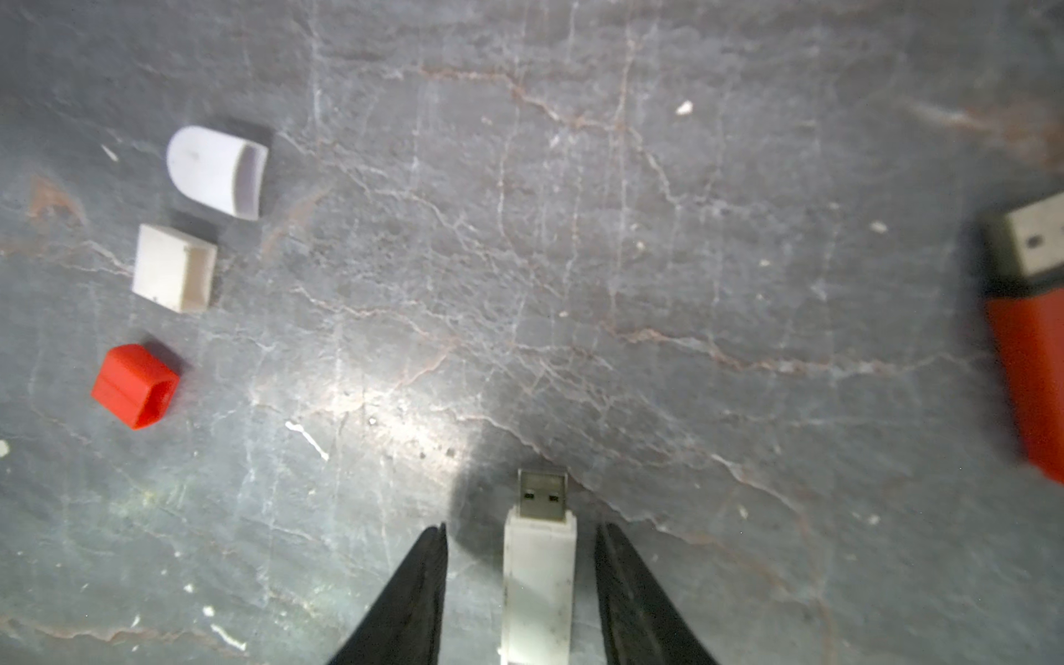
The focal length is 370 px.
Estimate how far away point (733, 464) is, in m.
0.089
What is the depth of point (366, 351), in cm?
9.9
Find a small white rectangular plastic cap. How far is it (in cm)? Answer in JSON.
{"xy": [175, 257], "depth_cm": 9.5}
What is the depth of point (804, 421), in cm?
8.5
